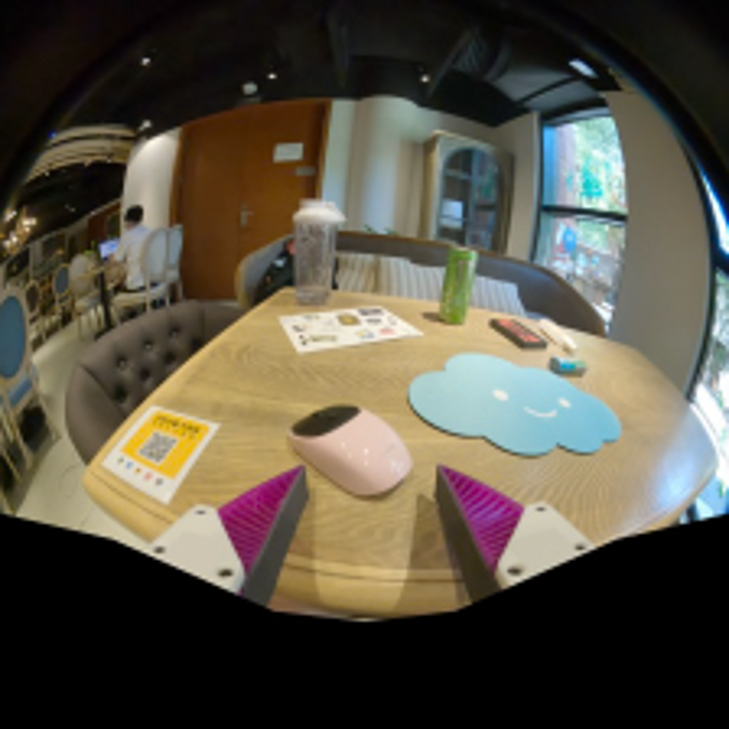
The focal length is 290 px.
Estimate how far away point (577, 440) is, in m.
0.247
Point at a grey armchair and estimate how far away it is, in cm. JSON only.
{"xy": [131, 359], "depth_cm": 51.5}
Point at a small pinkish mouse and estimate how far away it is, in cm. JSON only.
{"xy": [353, 447], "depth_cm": 20.5}
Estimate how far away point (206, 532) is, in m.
0.079
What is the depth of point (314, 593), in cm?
12.4
